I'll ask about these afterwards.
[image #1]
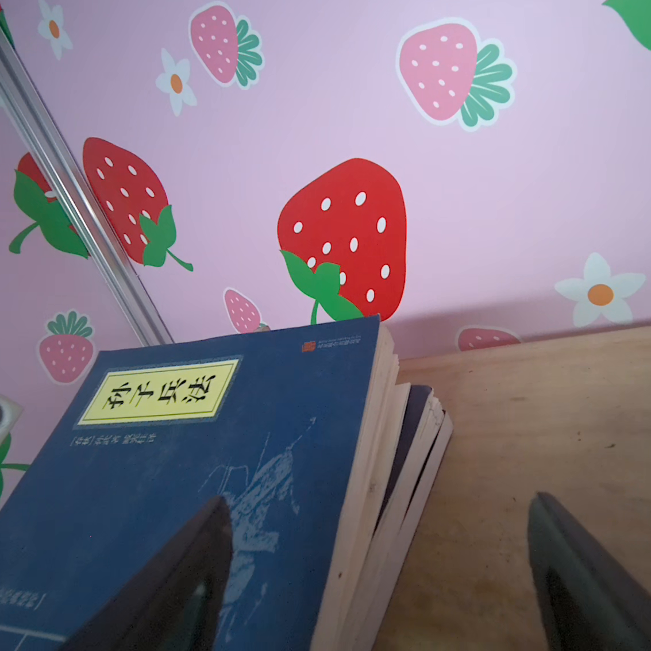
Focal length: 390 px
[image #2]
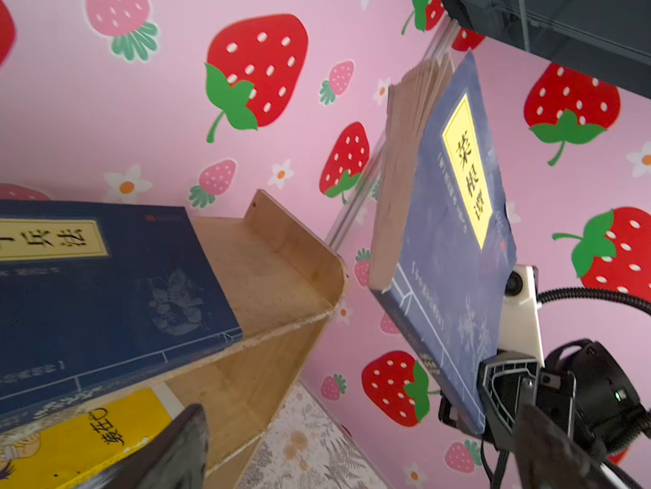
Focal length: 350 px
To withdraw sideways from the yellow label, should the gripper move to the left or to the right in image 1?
Right
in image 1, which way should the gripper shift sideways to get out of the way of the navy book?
Right
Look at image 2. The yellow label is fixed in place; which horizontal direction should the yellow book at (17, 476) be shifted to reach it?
Right
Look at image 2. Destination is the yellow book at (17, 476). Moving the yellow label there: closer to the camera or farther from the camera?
Farther
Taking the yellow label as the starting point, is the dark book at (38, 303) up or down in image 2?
Down
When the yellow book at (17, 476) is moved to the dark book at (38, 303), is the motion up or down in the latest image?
Up
